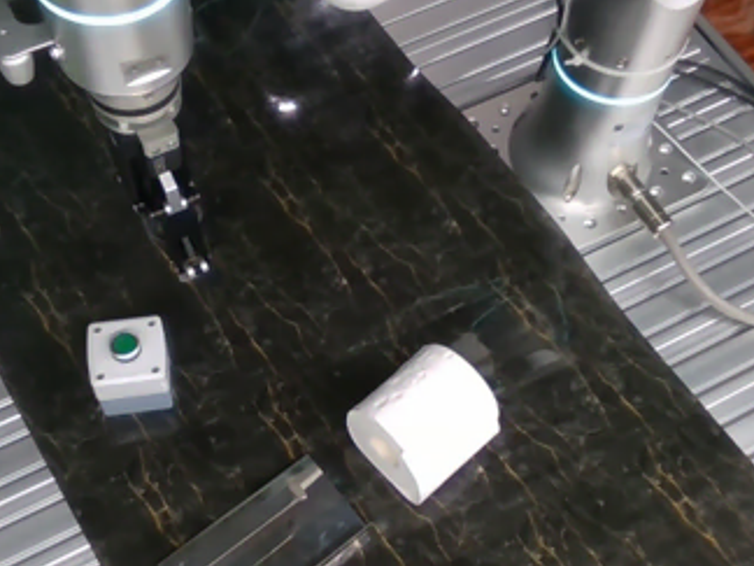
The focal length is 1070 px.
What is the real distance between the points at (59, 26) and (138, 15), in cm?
5.4
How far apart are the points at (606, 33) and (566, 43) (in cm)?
6.0
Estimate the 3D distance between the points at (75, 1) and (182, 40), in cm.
9.0
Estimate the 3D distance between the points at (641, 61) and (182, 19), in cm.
50.3
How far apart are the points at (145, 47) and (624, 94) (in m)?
0.551
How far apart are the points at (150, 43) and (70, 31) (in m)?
0.051
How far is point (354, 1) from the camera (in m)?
0.648
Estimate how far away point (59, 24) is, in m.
0.694
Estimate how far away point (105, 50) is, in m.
0.702
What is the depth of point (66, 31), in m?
0.697
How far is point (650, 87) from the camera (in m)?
1.069
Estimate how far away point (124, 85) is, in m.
0.733
